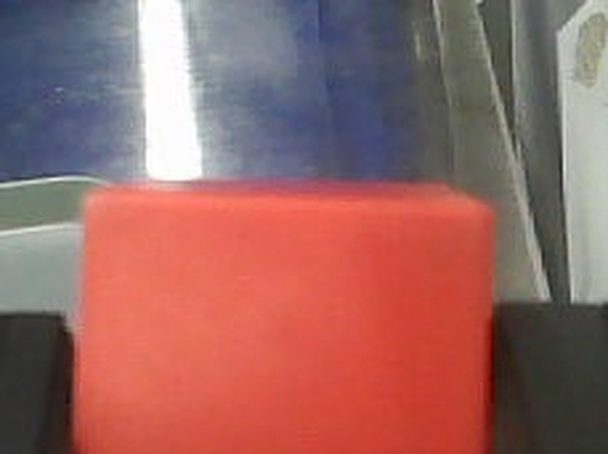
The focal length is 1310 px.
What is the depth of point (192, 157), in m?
0.498
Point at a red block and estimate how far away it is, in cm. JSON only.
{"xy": [285, 335], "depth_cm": 10.2}
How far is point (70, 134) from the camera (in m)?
0.520
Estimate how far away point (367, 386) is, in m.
0.103
